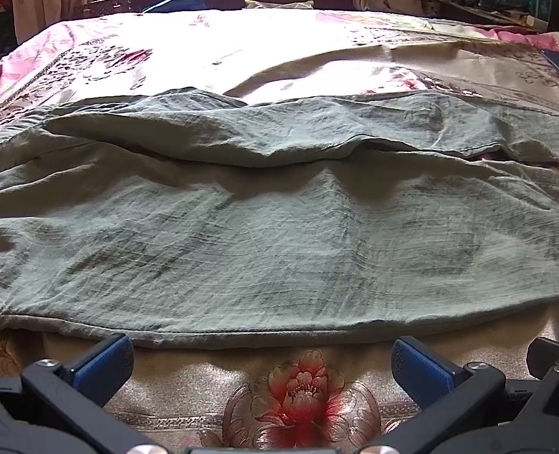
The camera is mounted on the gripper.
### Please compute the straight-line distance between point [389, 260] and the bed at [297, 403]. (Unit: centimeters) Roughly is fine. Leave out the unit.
11

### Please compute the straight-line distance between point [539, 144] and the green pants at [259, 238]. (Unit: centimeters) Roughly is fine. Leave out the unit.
34

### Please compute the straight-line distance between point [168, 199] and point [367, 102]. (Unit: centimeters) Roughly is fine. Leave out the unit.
29

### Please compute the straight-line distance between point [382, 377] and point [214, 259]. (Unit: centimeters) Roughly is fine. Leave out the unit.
13

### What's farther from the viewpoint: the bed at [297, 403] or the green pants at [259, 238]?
green pants

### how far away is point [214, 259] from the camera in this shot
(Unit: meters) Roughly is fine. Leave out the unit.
0.25

